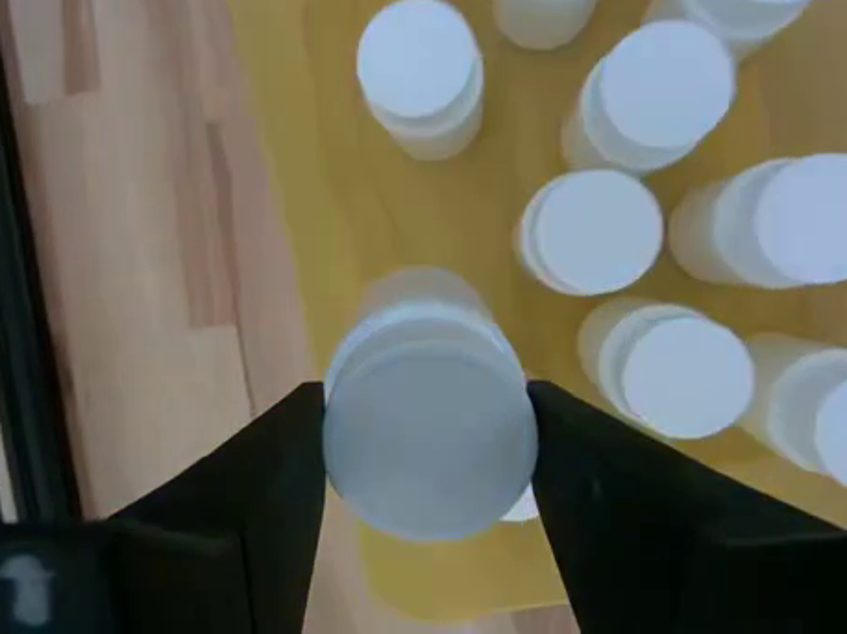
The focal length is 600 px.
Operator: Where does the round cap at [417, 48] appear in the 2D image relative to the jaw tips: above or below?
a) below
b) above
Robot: b
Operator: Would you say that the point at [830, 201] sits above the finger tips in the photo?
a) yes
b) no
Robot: a
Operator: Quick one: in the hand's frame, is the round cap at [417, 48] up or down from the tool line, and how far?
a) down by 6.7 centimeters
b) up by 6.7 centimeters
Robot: b
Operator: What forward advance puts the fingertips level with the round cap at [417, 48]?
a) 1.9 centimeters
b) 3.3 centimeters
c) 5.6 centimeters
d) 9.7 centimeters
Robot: d
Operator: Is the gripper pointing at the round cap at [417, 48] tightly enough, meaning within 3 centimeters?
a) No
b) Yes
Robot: a
